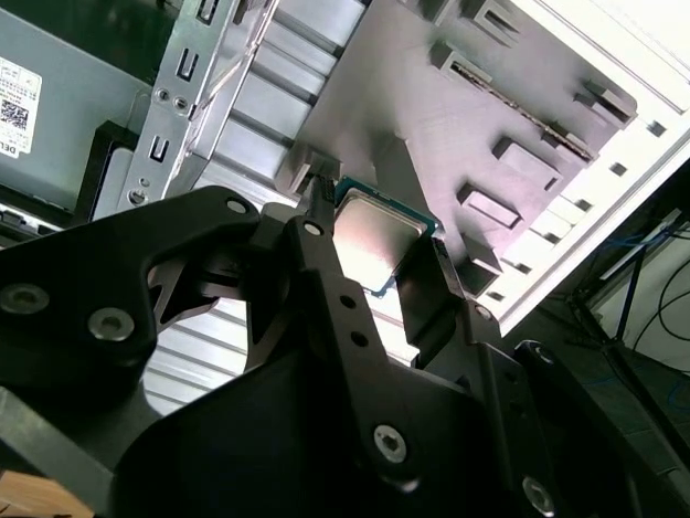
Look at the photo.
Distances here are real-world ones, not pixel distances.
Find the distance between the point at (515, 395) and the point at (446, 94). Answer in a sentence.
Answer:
The segment joining the point at (515, 395) and the point at (446, 94) has a length of 28.9 centimetres.
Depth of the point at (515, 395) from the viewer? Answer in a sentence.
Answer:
The estimated depth of the point at (515, 395) from the camera is 8.8 centimetres.
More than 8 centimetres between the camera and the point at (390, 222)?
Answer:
Yes
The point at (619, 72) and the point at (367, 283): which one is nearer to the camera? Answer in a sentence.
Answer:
Depth-wise, of the point at (619, 72) and the point at (367, 283), the nearer is the point at (367, 283).
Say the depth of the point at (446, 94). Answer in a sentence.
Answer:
The depth of the point at (446, 94) is 33.0 centimetres.
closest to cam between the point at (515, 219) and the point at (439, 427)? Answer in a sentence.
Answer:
Out of the point at (515, 219) and the point at (439, 427), closest to the camera is the point at (439, 427).
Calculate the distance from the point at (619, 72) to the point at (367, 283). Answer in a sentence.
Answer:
The point at (619, 72) and the point at (367, 283) are 29.9 centimetres apart.
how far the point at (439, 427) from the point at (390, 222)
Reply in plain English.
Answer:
Straight-line distance, the point at (439, 427) to the point at (390, 222): 8.4 centimetres.
